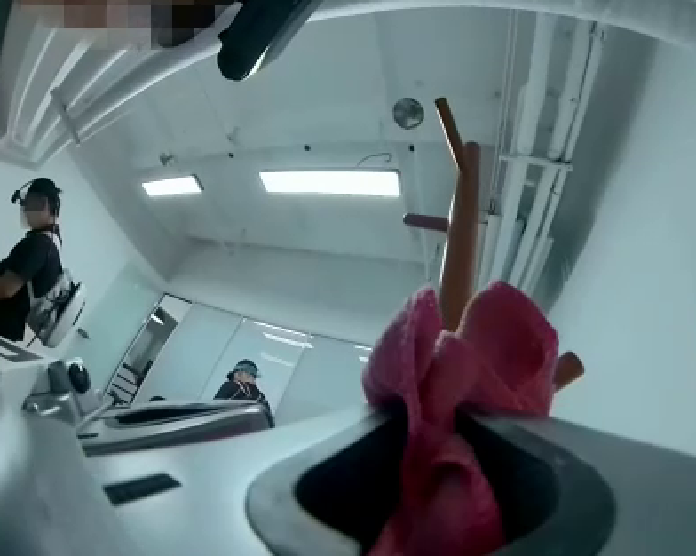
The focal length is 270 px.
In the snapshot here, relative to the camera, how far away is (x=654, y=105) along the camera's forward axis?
1.643ft

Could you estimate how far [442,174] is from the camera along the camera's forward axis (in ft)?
6.678

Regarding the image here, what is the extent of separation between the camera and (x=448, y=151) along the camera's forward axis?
6.111 ft

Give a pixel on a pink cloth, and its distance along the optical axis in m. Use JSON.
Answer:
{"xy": [450, 354], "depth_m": 0.094}

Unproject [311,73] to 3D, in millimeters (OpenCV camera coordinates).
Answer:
(-365, -1528, 1813)

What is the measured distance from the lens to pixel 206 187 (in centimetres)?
345.5

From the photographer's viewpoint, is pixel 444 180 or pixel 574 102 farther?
pixel 444 180

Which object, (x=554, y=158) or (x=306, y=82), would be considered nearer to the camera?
(x=554, y=158)

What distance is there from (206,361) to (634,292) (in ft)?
13.410

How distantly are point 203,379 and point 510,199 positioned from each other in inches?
146.58

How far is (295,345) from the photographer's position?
10.257 ft

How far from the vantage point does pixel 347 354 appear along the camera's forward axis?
9.437 ft

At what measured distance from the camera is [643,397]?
0.549 meters

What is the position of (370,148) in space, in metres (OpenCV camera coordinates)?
(0.145, -1.093, 2.154)

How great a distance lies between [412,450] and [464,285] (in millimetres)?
134

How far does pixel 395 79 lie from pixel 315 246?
90.62 inches

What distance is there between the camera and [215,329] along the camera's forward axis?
3.598m

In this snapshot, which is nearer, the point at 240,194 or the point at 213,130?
the point at 213,130
